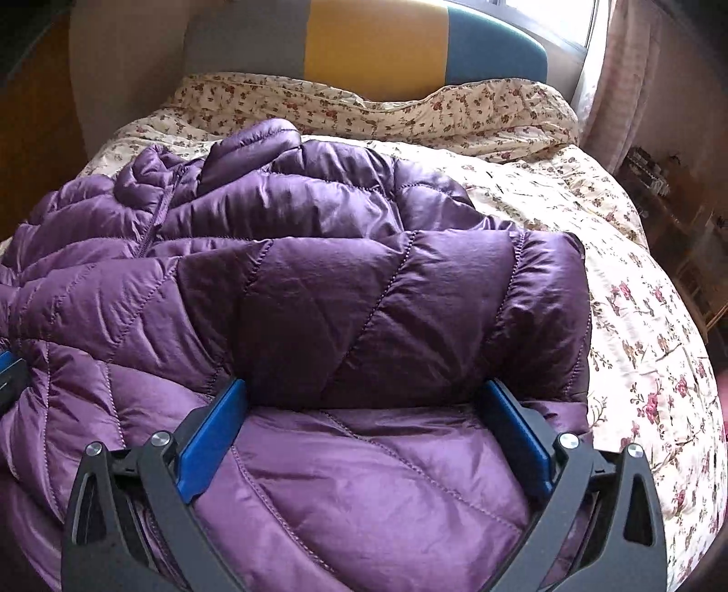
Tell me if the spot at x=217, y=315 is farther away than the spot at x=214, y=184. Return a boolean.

False

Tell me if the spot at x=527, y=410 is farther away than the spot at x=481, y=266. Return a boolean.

False

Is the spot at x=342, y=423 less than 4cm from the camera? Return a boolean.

False

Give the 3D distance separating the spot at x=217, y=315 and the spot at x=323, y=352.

The real-world distance between the spot at x=217, y=315 and the spot at x=323, y=352 is approximately 4.5cm.

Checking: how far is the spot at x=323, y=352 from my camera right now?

Seen from the camera, the spot at x=323, y=352 lies at a depth of 9.5cm.

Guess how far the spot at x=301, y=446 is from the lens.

Relative to the camera, the spot at x=301, y=446 sits at a depth of 8.0cm.

